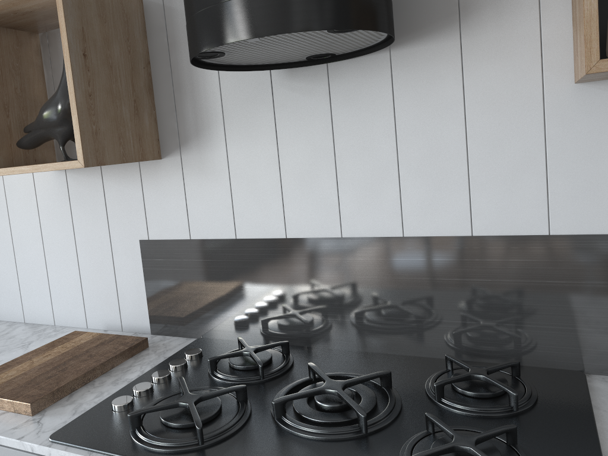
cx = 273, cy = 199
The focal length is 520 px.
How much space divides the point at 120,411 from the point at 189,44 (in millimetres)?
785

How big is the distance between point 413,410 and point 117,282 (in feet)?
3.31

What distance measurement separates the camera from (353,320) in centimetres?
132

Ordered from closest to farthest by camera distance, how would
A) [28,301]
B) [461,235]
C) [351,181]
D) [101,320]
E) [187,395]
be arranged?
[187,395] < [461,235] < [351,181] < [101,320] < [28,301]

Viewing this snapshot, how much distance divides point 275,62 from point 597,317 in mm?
891

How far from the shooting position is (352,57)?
122 cm

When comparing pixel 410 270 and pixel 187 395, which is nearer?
pixel 187 395

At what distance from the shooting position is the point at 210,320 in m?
1.52

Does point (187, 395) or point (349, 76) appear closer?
point (187, 395)

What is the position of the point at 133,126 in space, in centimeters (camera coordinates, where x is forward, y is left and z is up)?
(142, 38, 20)

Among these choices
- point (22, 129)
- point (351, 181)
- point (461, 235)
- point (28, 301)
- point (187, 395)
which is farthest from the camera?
point (28, 301)

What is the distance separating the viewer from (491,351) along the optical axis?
3.89 ft

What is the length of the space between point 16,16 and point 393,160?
110cm

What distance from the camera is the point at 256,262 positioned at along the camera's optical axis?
1.42 meters

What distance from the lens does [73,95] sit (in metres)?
1.24

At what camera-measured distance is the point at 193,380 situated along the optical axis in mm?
1255

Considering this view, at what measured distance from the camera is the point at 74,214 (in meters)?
1.70

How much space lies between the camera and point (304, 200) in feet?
4.39

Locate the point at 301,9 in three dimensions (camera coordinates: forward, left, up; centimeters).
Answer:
(87, -5, 31)

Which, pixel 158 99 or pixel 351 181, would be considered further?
pixel 158 99

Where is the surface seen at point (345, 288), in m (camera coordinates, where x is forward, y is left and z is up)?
(1.32, -0.18, -0.22)

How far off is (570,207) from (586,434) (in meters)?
0.43

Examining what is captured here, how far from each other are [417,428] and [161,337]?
34.4 inches
